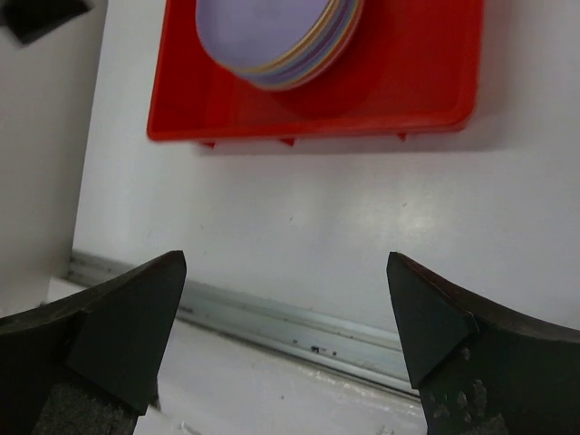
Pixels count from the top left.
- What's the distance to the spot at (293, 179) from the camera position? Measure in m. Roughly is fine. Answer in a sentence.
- From where the picture was taken, the spot at (293, 179) is about 0.46 m away.
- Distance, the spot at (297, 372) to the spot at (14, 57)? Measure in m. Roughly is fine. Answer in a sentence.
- Taking depth into account, the spot at (297, 372) and the spot at (14, 57) are 0.81 m apart.
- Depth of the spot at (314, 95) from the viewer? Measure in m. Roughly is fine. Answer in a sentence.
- The camera is separated from the spot at (314, 95) by 0.45 m.
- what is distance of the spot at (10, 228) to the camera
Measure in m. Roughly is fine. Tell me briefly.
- The depth at the spot at (10, 228) is 0.71 m.
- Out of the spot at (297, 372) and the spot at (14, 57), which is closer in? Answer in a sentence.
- The spot at (297, 372) and the spot at (14, 57) differ in depth, and the closer of them is the spot at (297, 372).
